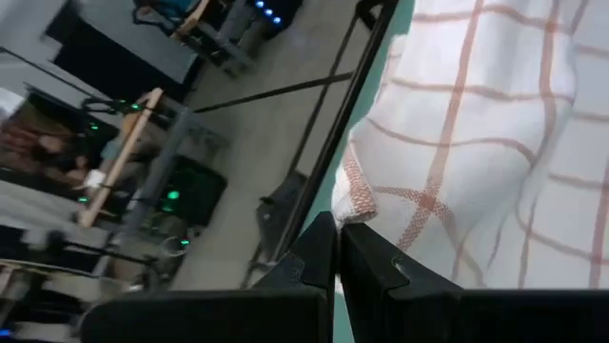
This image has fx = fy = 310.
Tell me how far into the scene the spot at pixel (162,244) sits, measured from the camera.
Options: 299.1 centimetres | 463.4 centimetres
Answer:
299.1 centimetres
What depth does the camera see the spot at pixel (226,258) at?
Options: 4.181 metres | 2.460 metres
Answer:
2.460 metres
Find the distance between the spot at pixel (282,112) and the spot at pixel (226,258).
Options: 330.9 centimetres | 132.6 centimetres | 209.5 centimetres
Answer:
132.6 centimetres
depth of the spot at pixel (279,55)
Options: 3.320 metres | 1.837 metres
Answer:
3.320 metres
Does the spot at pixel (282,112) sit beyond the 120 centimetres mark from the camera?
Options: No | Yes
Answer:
Yes
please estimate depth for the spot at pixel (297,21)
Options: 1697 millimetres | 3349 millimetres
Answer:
3349 millimetres
